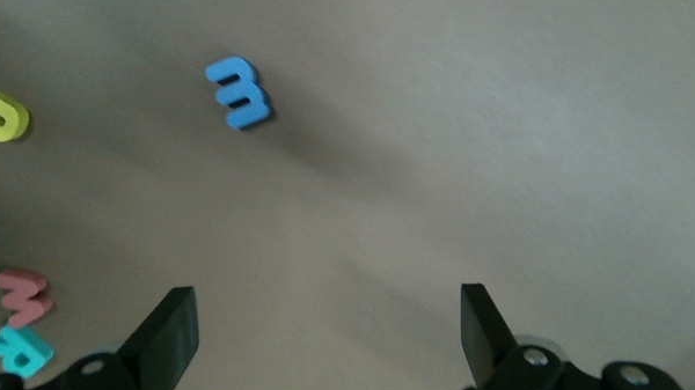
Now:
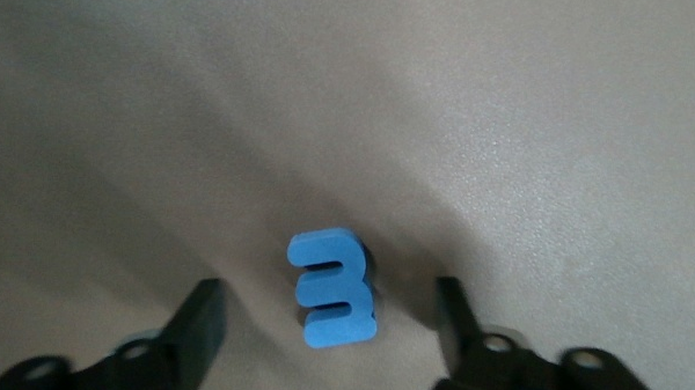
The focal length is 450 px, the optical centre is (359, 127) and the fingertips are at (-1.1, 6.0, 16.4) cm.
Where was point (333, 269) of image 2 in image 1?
[234, 81]
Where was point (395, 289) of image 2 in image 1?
[278, 89]
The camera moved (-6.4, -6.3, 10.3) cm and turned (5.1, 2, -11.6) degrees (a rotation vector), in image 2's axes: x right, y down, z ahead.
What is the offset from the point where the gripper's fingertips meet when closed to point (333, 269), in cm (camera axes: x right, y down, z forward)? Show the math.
In image 1: (234, 81)
Lens distortion: small
Corrected for the turn = (234, 81) rotated by (-5.1, -2, 11.6) degrees = (226, 95)
Disparity in y = 95 − 269 = -174 px
Pixels from centre = 95 − 127 = -32 px
Depth = (focal length × move down − pixels from centre × move ahead) / disparity = (450 × (-6.3) − (-32) × 10.3) / (-174) = (-2835 − (-329.6)) / (-174) = -2505.4 / (-174) = 14.4 cm
Right of the camera = (x − centre x) × depth / focal length = (333 − 359) × 14.4 / 450 = -0.8 cm
Down from the camera = (y − centre y) × depth / focal length = (269 − 127) × 14.4 / 450 = 4.5 cm
From the fingertips = (right, down, depth) − fingertips = (-0.8, 4.5, 14.4) − (-1.1, 6.0, 16.4) = (0.3, -1.5, -2.0) cm
Is that point where the fingertips would close? maybe
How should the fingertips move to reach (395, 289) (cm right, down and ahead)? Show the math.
In image 1: (278, 89)
Lens distortion: small
Corrected for the turn = (278, 89) rotated by (-5.1, -2, 11.6) degrees = (268, 112)
Disparity in y = 112 − 289 = -177 px
Pixels from centre = 112 − 127 = -15 px
Depth = (focal length × move down − pixels from centre × move ahead) / disparity = (450 × (-6.3) − (-15) × 10.3) / (-177) = (-2835 − (-154.5)) / (-177) = -2680.5 / (-177) = 15.1 cm
Right of the camera = (x − centre x) × depth / focal length = (395 − 359) × 15.1 / 450 = 1.2 cm
Down from the camera = (y − centre y) × depth / focal length = (289 − 127) × 15.1 / 450 = 5.4 cm
From the fingertips = (right, down, depth) − fingertips = (1.2, 5.4, 15.1) − (-1.1, 6.0, 16.4) = (2.3, -0.6, -1.3) cm
Is that point where the fingertips would close? maybe
